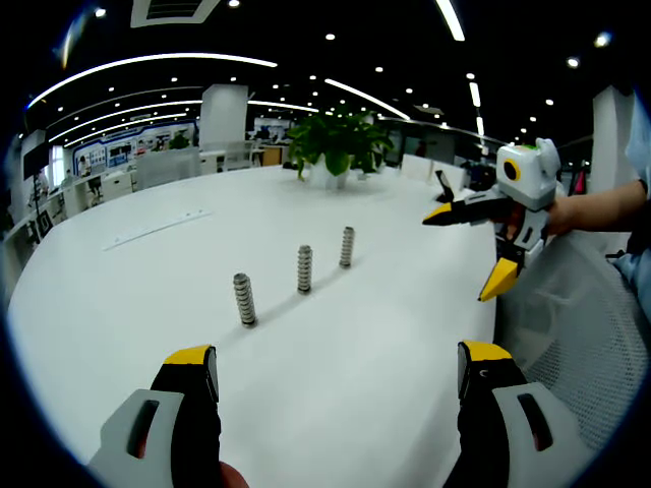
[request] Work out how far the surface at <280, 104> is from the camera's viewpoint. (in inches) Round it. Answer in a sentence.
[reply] Along the camera's viewing axis, the surface at <280, 104> is 203 inches out.
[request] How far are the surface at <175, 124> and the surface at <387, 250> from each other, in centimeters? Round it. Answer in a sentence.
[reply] The segment joining the surface at <175, 124> and the surface at <387, 250> has a length of 671 centimeters.
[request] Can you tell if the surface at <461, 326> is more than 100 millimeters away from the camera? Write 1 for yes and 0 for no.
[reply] 1
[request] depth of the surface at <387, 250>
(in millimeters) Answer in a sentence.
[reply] The range from the camera to the surface at <387, 250> is 368 millimeters.
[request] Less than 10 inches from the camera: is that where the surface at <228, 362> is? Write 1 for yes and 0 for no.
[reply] 1
